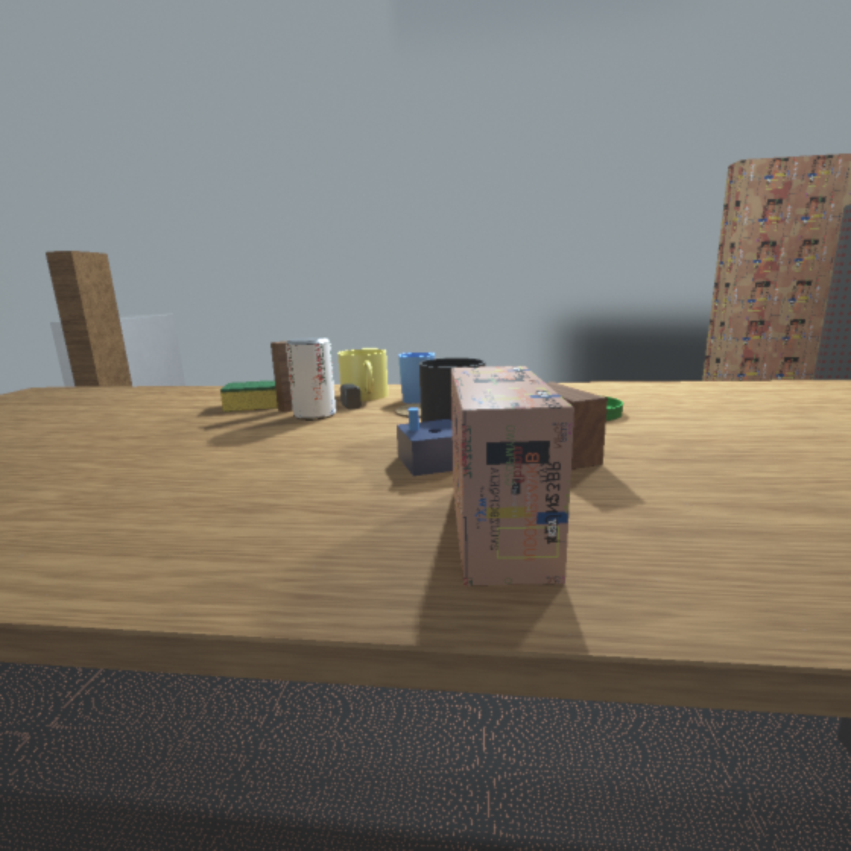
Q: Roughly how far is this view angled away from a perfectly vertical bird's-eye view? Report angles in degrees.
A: 74 degrees
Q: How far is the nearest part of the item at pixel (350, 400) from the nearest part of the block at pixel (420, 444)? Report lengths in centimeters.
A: 26 cm
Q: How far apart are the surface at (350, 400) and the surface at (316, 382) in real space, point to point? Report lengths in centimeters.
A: 9 cm
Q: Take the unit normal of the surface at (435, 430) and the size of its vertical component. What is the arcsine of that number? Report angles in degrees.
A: 89 degrees
